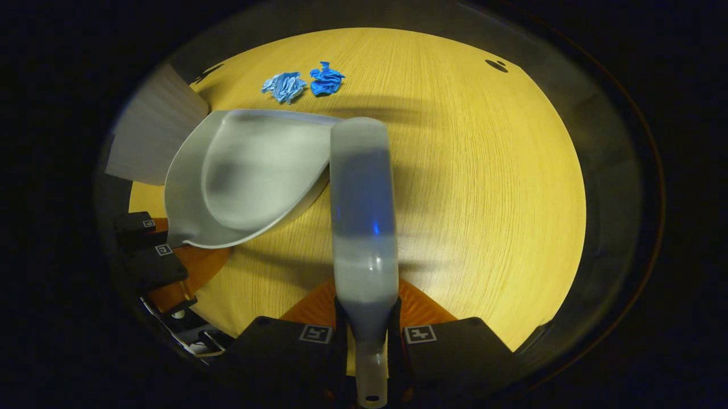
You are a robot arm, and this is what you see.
Q1. how far behind the small broom located at (364, 216), depth-wise, is the spot at pixel (380, 105)? Tell me briefly.
A1. Something like 6.8 cm.

Q2. Depth of the spot at pixel (503, 254) minus depth of the spot at pixel (367, 334)? Tell me briefly.
A2. Around 4.7 cm deeper.

Q3. Which is the closer of the two, the spot at pixel (362, 191) or the spot at pixel (426, 239)? Tell me briefly.
A3. Going with the spot at pixel (362, 191).

Q4. Judging from the image, how far is the small broom located at (364, 216) from the spot at pixel (503, 254)? Tell me briefly.
A4. I'd say 15.4 cm.

